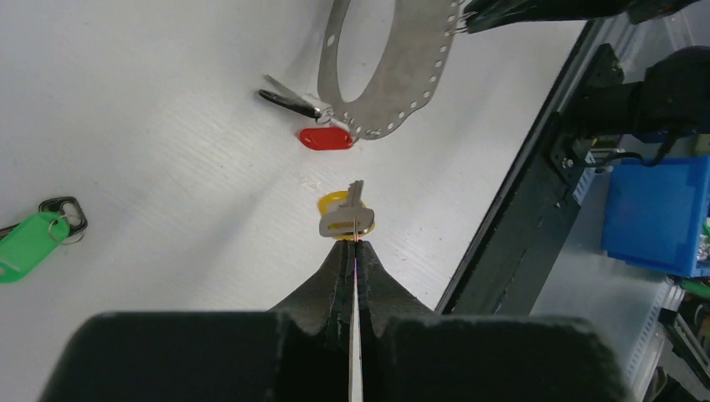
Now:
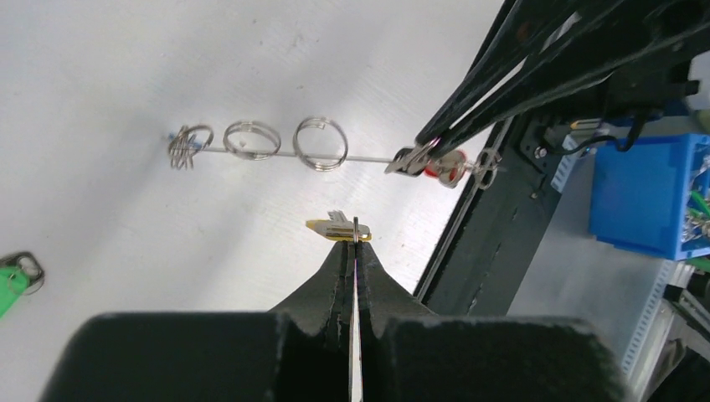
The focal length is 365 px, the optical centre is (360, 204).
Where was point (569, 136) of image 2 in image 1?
[590, 152]
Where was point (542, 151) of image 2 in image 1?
[569, 161]
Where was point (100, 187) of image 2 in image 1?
[157, 137]
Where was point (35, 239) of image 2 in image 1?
[82, 184]
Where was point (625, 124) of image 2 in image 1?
[655, 140]
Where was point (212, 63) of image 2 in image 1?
[283, 26]
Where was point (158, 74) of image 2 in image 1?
[230, 29]
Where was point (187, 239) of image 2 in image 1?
[238, 206]
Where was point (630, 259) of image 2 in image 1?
[632, 279]
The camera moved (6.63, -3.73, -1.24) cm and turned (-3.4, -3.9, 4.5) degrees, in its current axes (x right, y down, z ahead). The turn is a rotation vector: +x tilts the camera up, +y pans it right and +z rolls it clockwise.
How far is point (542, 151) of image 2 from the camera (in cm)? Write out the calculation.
In image 1: (569, 161)
Lens distortion: small
Corrected for the turn = (569, 161) rotated by (3.4, 3.9, -4.5) degrees = (601, 118)
Disparity in x = 601 - 542 = 59 px
Pixels from centre = 601 - 360 = 241 px
Depth = (focal length · move right - pixels from centre · move ahead) / disparity = (365 · 6.63 - 241 · (-1.24)) / 59 = (2419.95 - (-298.84)) / 59 = 2718.79 / 59 = 46.1 cm
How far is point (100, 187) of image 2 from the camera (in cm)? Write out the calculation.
In image 1: (157, 137)
Lens distortion: small
Corrected for the turn = (157, 137) rotated by (3.4, 3.9, -4.5) degrees = (181, 132)
Disparity in x = 181 - 100 = 81 px
Pixels from centre = 181 - 360 = -179 px
Depth = (focal length · move right - pixels from centre · move ahead) / disparity = (365 · 6.63 - (-179) · (-1.24)) / 81 = (2419.95 - 221.96) / 81 = 2197.99 / 81 = 27.1 cm
